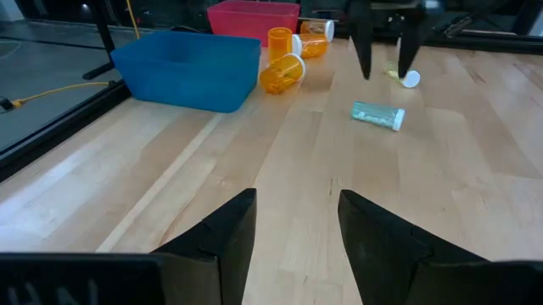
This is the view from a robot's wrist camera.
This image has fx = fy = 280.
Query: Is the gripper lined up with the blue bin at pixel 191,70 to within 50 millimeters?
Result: no
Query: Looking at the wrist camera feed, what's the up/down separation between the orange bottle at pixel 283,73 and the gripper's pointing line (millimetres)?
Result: 30 up
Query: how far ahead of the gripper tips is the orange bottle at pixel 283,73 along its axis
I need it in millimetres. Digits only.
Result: 339
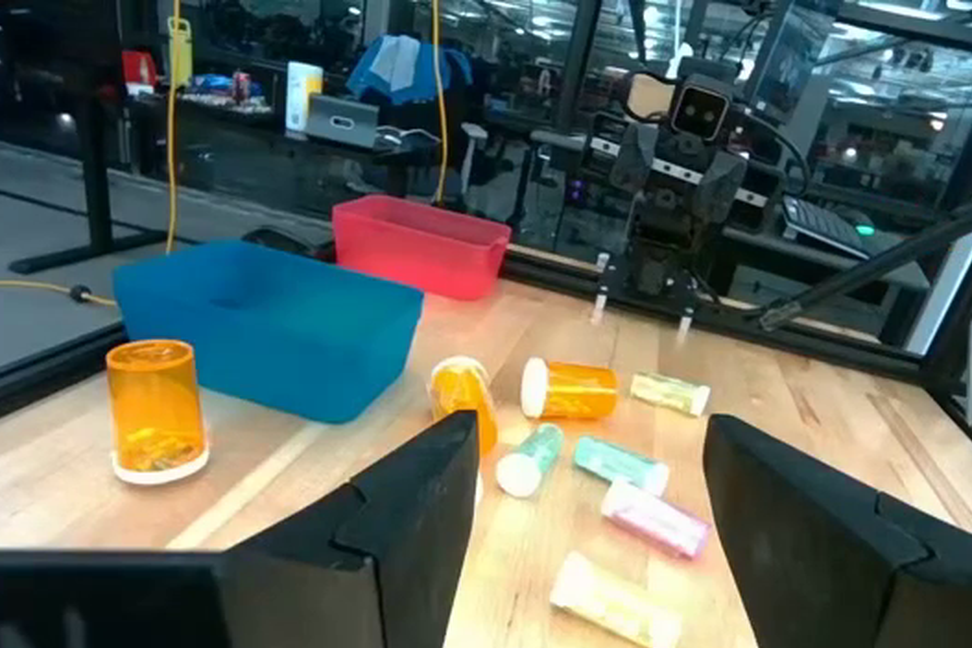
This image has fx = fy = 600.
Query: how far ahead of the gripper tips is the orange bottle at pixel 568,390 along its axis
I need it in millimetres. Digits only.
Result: 323
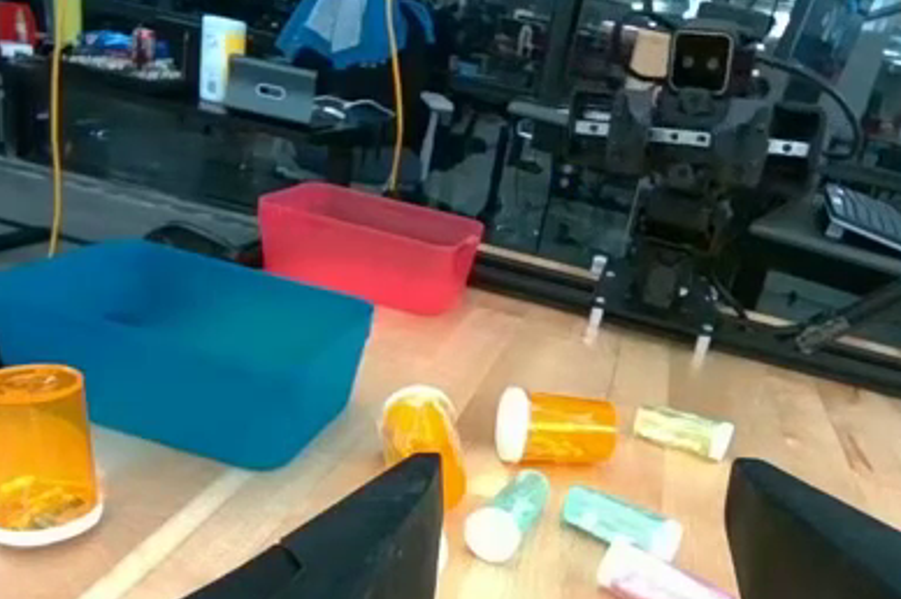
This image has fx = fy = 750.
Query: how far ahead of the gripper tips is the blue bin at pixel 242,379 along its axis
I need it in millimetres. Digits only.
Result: 257
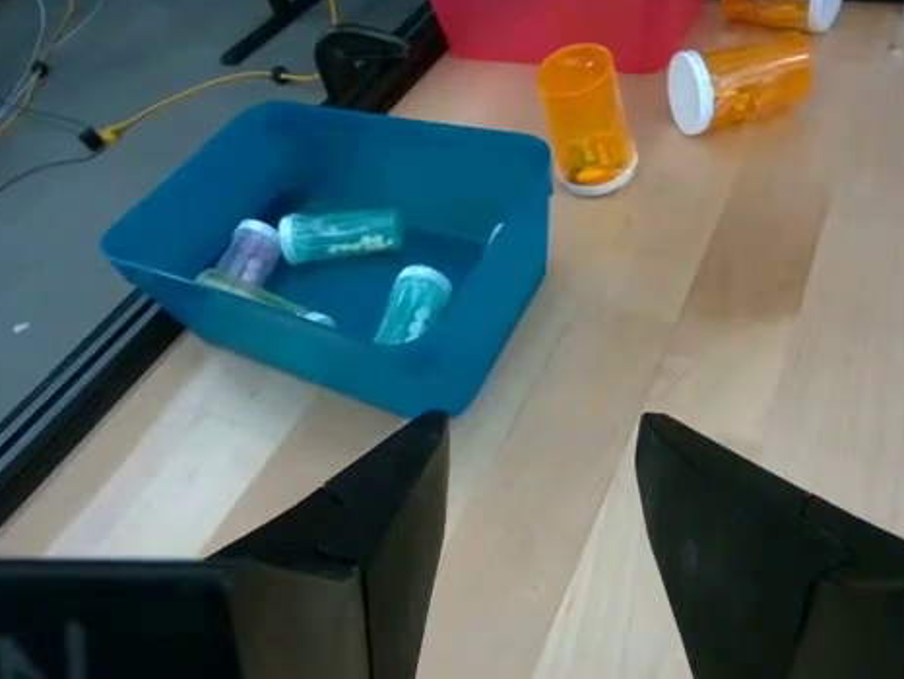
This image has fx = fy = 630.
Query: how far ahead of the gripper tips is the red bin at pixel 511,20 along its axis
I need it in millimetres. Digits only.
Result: 380
